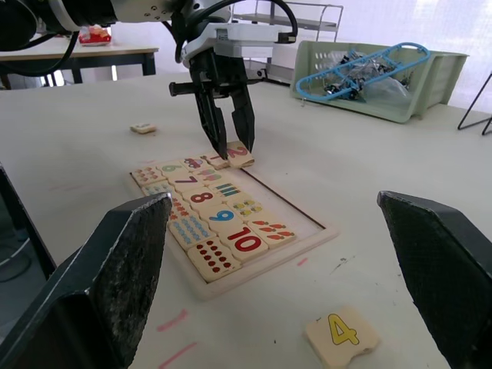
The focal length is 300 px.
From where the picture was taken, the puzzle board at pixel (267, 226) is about 254 mm away.
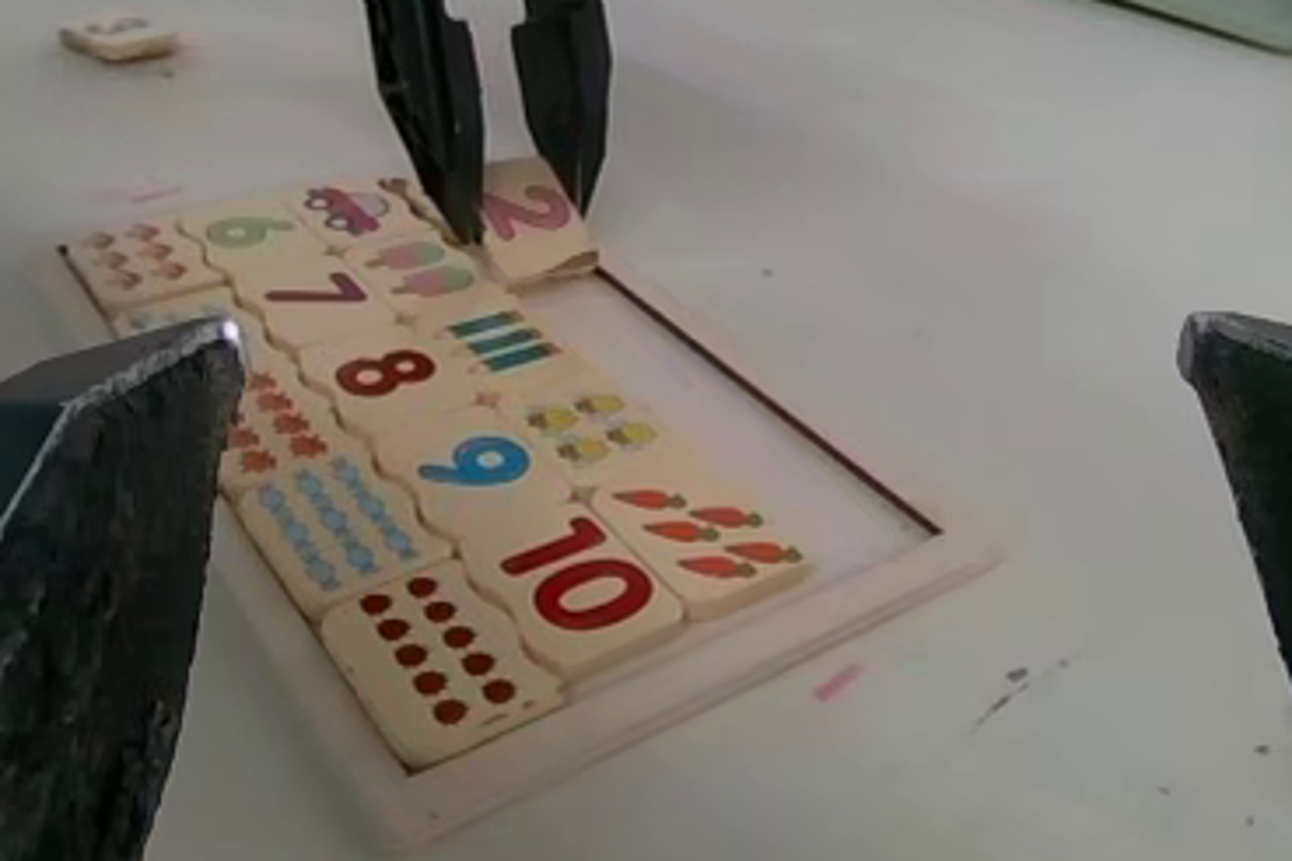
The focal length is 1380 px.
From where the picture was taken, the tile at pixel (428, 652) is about 222 mm away.
